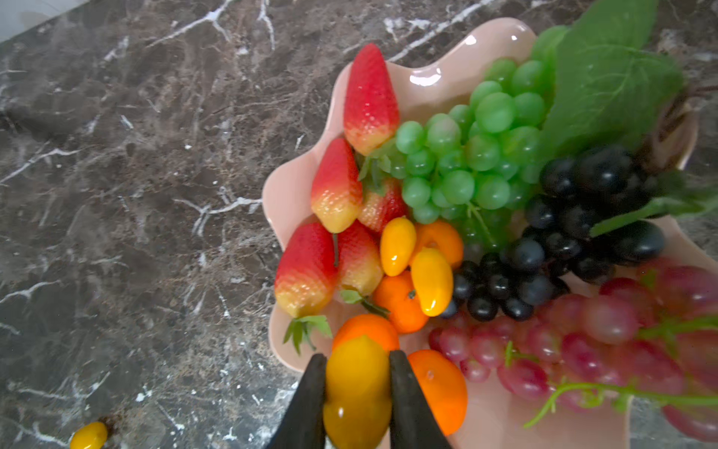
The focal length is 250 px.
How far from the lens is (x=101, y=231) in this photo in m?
0.30

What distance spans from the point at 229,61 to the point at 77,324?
334mm

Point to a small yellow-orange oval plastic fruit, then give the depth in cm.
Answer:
(357, 392), 7.6 cm

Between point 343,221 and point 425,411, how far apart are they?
0.371 ft

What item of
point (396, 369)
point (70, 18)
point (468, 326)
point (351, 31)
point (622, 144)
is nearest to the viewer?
point (396, 369)

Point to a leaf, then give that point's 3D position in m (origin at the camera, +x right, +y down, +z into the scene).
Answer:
(598, 90), at (0.109, -0.057, 0.114)

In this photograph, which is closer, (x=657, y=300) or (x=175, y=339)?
(x=657, y=300)

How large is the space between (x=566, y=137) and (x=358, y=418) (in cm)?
14.2

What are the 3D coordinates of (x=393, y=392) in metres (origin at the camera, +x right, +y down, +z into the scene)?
(0.010, 0.047, 0.074)

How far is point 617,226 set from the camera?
111 mm

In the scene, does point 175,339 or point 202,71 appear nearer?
point 175,339

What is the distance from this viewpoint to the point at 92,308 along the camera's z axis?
289 millimetres

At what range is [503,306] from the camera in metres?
0.16

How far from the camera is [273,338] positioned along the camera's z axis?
0.16 m

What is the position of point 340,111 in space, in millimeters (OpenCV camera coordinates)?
(-13, -74, 179)

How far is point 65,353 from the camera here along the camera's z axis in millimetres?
291

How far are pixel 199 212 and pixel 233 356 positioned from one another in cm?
14.3

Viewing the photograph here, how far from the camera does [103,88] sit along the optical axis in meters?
0.33

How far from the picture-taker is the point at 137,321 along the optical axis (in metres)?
0.27
